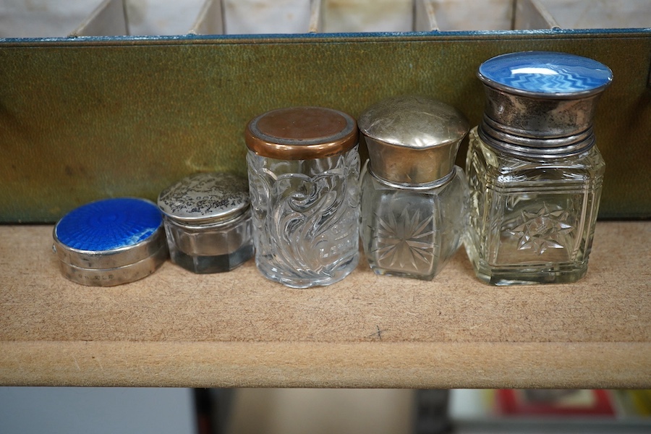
Query: Give the depth of the glass jar with domed silver lid @ (535, 168) relative to the camera.
Result: 40.4cm
Query: How far should the jaws open to grab the small glass jar with silver lid @ (411, 186)?
Result: 4.1cm
Query: Any idea how wide the round silver box @ (111, 242) is?
Result: 4.6cm
Query: Could you tell me the width of the blue enamel lid on tall jar @ (541, 102)?
Result: 4.8cm
Query: What's the biggest dimension of the small glass jar with silver lid @ (411, 186)?
Result: 7.2cm
Query: Give me the longest visible dimension of the copper coloured lid @ (301, 133).
Result: 4.3cm
Query: will need to grip the glass jar with domed silver lid @ (535, 168), how wide is it
Result: 5.4cm
